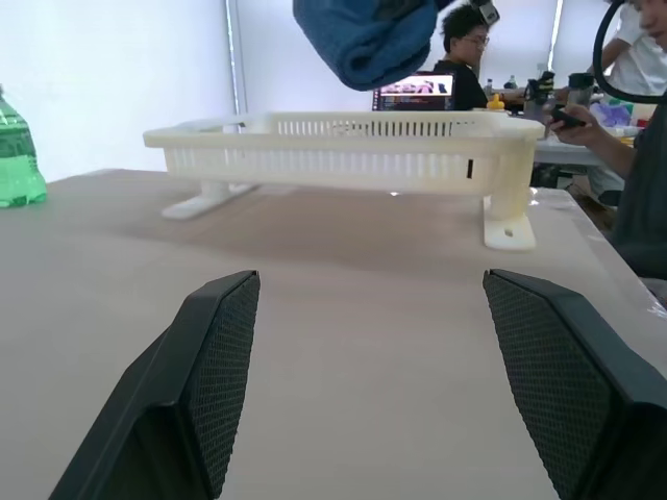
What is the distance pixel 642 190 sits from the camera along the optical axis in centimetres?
52.9

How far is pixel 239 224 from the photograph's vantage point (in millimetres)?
429

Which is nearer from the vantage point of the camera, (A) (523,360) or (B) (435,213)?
(A) (523,360)

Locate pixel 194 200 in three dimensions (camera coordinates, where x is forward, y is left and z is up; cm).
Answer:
(50.4, 16.9, 6.1)

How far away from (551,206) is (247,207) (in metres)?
0.35

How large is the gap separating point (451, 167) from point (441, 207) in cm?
14.3

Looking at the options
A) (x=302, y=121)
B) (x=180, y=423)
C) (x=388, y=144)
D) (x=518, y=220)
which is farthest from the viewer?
(x=302, y=121)

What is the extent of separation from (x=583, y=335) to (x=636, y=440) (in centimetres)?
1.6

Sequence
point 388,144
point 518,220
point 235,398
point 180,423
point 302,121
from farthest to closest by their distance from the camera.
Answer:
point 302,121 > point 518,220 > point 388,144 > point 235,398 > point 180,423

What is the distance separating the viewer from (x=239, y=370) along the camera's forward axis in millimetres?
85

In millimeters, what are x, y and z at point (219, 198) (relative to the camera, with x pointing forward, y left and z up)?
(499, 137, 63)

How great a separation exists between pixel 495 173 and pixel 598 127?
757mm

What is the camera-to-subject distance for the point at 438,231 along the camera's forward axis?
385 mm

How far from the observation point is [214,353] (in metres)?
0.07

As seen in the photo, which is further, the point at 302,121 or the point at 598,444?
the point at 302,121

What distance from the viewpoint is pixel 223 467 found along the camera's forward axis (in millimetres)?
72

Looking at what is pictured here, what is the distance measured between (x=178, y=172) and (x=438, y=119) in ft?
1.00

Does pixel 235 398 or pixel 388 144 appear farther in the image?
pixel 388 144

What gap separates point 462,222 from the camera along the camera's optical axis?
1.333ft

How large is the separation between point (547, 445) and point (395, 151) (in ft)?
0.87

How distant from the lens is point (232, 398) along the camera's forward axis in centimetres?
8.0

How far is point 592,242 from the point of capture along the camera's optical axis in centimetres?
35.2

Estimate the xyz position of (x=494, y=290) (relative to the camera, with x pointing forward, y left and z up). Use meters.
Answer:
(0.101, -0.040, -0.010)
